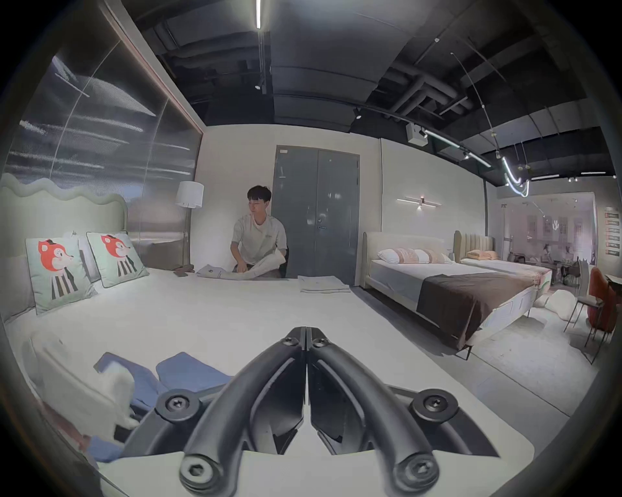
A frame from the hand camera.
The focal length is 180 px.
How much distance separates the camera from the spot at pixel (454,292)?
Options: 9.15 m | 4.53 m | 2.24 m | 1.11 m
1.11 m
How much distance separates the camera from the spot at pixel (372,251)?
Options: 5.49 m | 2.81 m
2.81 m
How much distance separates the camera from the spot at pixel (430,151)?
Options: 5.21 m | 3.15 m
3.15 m
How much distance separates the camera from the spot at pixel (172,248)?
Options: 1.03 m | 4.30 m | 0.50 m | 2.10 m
2.10 m
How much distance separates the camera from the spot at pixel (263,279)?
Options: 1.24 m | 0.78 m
1.24 m
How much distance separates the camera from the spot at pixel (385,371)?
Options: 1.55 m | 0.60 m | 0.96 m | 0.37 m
0.37 m
